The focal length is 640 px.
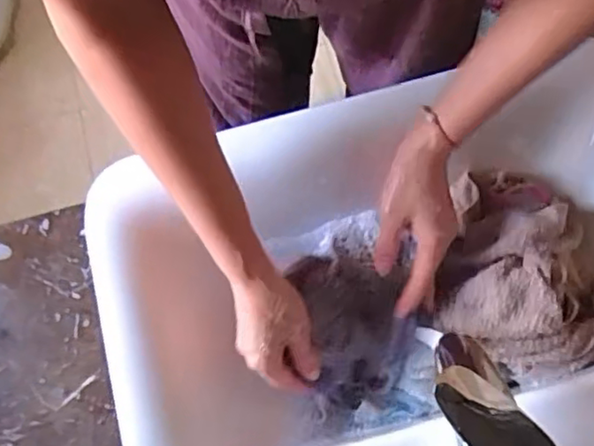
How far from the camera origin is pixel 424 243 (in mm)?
549

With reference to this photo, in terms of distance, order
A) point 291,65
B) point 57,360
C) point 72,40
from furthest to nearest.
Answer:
point 291,65, point 57,360, point 72,40

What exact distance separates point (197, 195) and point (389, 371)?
0.257 meters

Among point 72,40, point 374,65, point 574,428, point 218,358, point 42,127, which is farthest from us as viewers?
point 42,127

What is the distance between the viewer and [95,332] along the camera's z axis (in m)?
0.647

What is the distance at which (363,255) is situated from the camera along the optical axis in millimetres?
628

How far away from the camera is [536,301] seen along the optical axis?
1.794 ft

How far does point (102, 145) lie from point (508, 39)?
1083mm

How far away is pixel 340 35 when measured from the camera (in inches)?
25.40

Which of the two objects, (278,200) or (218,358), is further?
(278,200)

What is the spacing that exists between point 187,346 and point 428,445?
0.733 ft

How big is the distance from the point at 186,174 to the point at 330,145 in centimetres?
20.3

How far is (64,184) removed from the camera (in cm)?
137.5

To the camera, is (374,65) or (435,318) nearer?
(435,318)

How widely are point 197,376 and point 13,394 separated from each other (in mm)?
207

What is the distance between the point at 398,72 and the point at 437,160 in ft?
0.806

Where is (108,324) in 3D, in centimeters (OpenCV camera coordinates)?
(-16.2, 8.7, 54.6)

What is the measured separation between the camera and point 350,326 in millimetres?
600

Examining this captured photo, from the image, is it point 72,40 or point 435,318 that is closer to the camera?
point 72,40

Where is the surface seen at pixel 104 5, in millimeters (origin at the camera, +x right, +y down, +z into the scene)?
(-127, -144, 424)

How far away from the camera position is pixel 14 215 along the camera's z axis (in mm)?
1375

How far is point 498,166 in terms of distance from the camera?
62.9cm

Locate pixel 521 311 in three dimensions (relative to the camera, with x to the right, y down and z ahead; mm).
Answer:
(196, 77, 550)
